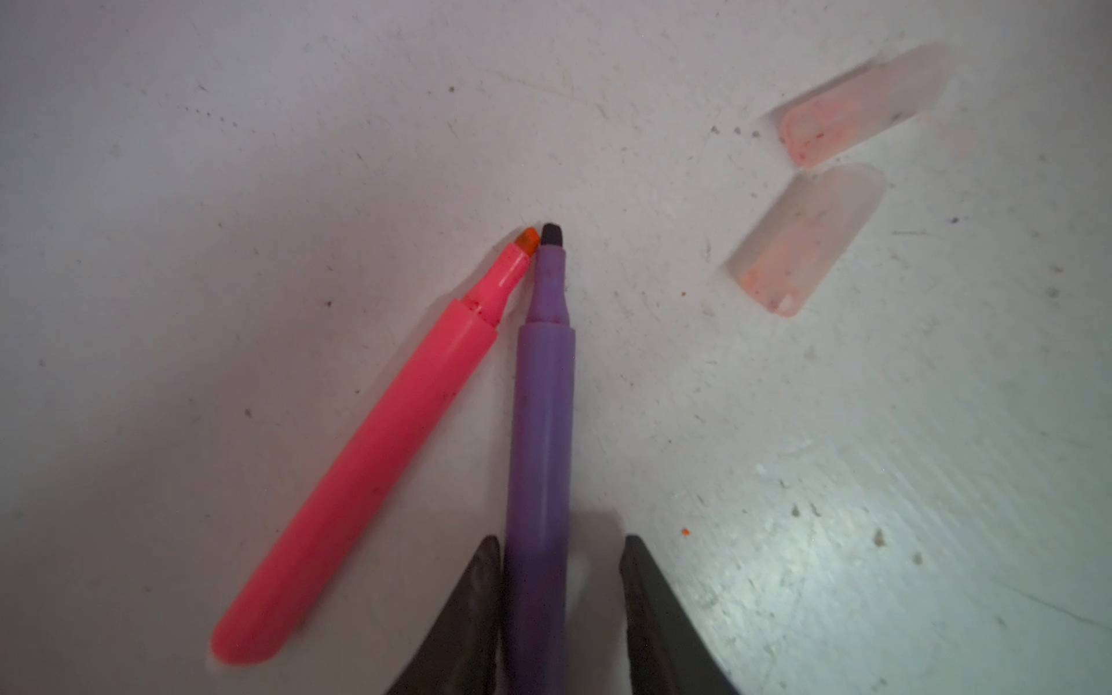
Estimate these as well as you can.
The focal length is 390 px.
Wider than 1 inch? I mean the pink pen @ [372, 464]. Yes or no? No
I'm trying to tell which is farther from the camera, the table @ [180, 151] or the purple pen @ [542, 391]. The table
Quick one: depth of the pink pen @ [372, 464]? Around 9.4 centimeters
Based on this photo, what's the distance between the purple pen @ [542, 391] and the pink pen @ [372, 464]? Around 4.5 centimeters
